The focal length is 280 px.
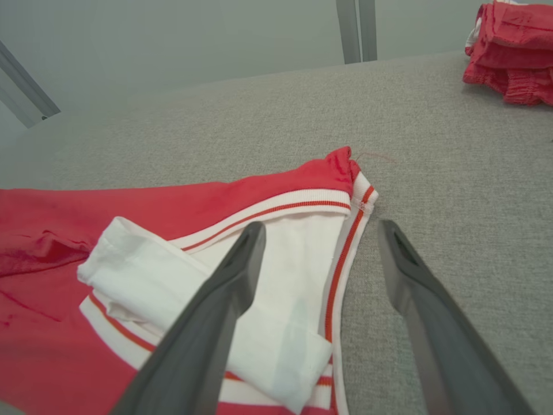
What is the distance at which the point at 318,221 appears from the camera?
0.529 ft

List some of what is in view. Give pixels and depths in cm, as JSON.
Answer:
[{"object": "white cloth", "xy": [287, 323], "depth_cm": 13.3}]

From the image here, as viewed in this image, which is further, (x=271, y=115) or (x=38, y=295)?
(x=271, y=115)

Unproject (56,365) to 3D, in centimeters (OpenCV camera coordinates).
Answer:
(-12.4, 9.0, 17.2)

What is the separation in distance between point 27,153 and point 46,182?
0.145m

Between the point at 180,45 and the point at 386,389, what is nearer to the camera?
the point at 386,389

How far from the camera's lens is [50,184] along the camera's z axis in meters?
0.333

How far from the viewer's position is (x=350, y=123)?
0.246 m

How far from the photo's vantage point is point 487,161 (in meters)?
0.174

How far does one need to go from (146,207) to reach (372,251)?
16.8 cm

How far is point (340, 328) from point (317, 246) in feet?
0.141

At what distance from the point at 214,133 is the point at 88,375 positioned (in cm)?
21.9

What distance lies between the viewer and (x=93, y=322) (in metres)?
0.173

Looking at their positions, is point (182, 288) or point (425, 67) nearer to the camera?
point (182, 288)

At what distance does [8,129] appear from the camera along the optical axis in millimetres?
848

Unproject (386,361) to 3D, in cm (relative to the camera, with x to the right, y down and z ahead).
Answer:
(5.1, 7.2, 12.7)

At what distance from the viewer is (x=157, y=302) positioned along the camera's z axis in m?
0.148

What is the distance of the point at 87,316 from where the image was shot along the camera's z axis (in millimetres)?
177
